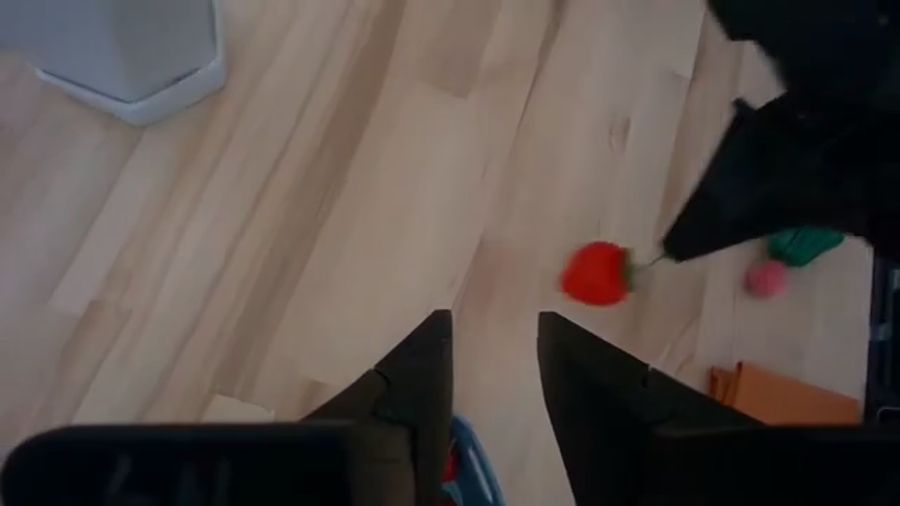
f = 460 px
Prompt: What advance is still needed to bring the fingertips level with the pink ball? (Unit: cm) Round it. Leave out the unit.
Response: 24

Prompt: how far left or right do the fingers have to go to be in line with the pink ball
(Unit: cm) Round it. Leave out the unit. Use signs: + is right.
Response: 24

